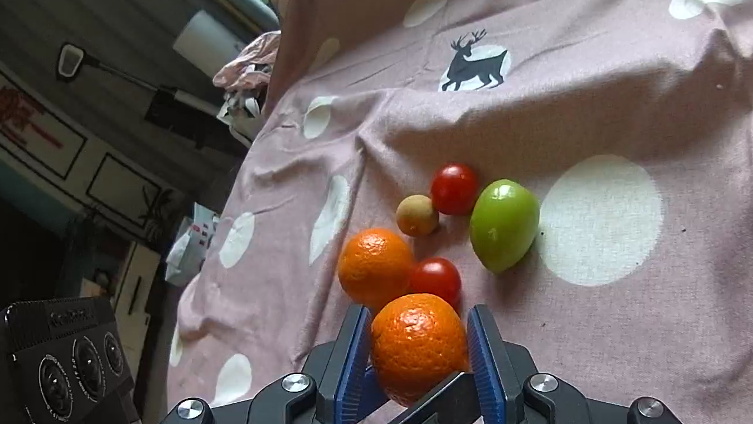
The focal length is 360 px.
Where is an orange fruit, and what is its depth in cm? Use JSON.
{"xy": [417, 334], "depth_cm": 12.4}
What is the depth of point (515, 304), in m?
0.18
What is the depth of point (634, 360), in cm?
12.7
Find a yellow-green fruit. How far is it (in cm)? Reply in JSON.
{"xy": [417, 218], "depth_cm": 21.9}
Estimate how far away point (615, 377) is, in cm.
12.8
